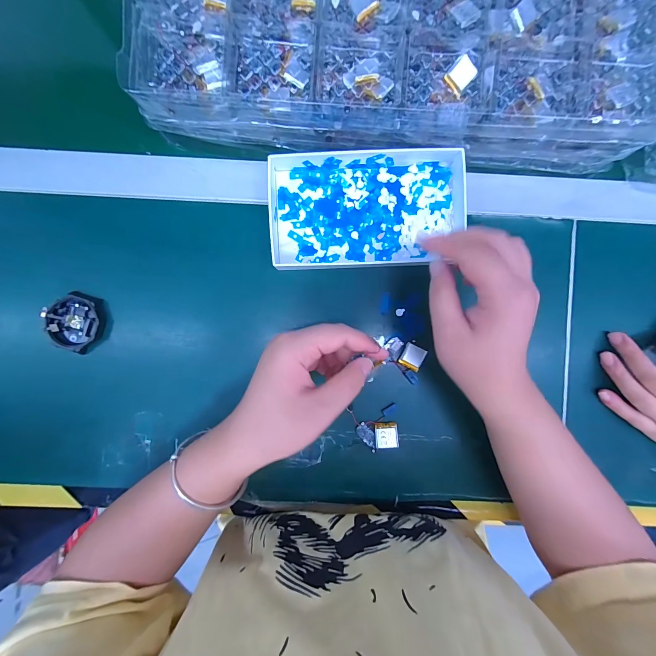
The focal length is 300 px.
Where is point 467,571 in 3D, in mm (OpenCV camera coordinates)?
(100, 174, 215)

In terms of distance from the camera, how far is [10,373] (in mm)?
299

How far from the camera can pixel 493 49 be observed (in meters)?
0.249

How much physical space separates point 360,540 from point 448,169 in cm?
33.5

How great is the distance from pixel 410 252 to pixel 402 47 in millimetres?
167

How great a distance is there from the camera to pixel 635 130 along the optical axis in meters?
0.247

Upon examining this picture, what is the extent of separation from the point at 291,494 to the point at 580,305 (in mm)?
343

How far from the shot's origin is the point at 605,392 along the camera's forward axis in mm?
292

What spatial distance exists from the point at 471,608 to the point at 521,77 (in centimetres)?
39.3

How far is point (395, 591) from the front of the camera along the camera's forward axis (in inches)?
8.07

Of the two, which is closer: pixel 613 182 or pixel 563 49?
pixel 563 49

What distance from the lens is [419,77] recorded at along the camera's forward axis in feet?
0.816

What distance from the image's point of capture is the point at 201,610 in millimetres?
203

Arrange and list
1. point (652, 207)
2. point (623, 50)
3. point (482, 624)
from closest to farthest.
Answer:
point (482, 624)
point (623, 50)
point (652, 207)

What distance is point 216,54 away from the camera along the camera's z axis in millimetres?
246

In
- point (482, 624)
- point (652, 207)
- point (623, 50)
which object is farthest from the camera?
point (652, 207)

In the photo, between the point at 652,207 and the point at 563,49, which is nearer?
the point at 563,49

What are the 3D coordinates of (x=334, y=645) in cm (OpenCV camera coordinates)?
(0.4, 19.0, 18.0)

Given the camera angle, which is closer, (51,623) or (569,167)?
(51,623)

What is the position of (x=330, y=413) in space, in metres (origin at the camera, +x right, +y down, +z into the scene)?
(0.001, 0.055, 0.194)

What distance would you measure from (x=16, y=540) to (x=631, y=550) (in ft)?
2.431

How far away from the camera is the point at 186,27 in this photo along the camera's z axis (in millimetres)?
246

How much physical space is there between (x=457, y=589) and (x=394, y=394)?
0.479 feet
